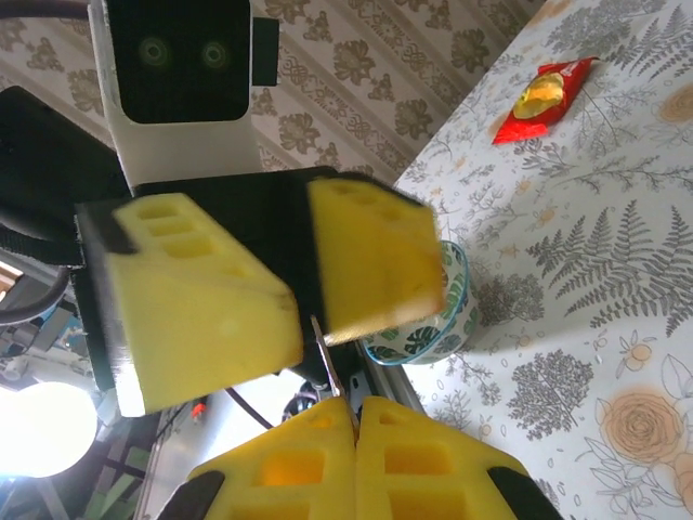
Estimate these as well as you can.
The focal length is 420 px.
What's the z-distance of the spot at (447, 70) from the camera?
703 mm
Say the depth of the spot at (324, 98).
680 mm
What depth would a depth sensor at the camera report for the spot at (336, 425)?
78 mm
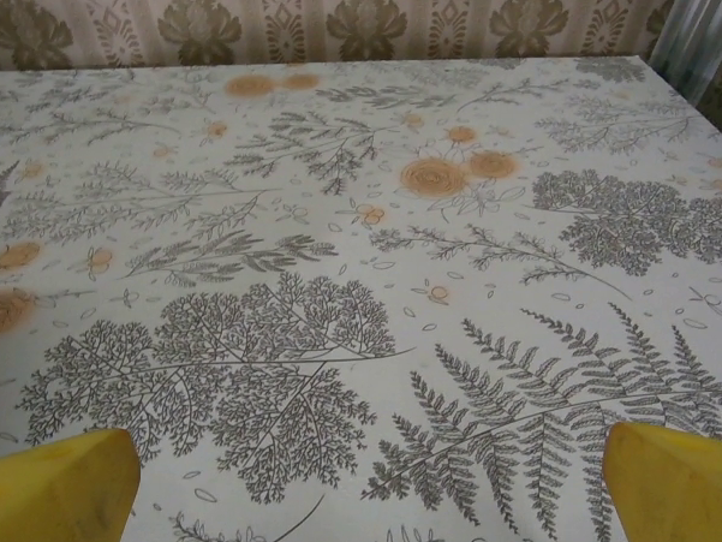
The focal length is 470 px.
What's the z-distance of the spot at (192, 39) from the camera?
401 mm
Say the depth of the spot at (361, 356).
204 mm
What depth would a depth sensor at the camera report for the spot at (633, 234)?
257 mm
